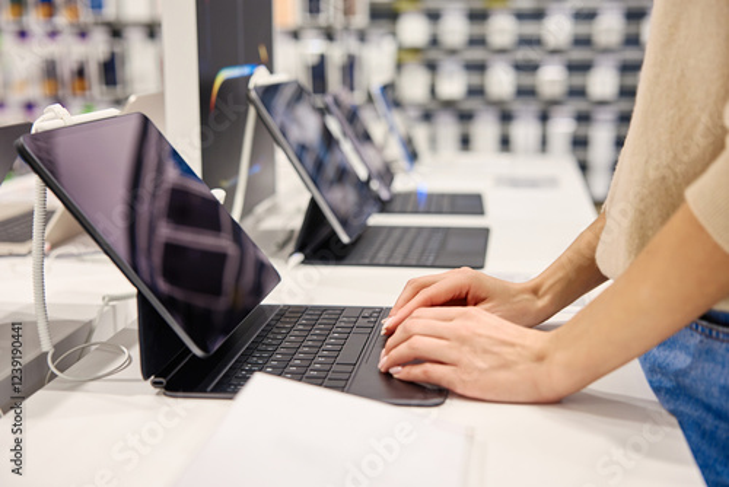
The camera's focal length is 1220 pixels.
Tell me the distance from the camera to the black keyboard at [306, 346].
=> 96.9 centimeters.
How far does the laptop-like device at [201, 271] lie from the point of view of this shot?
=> 94.7 centimeters.
